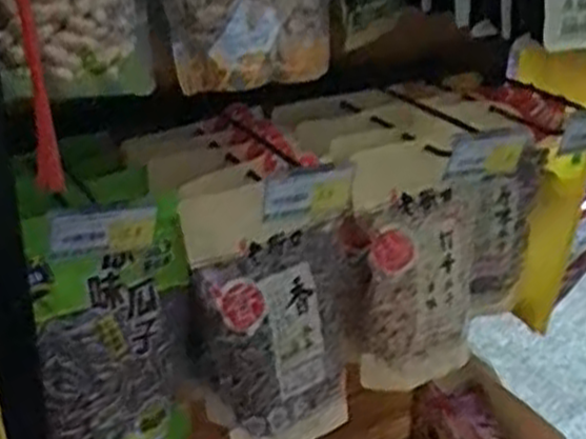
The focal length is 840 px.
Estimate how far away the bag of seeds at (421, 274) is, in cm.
86.3
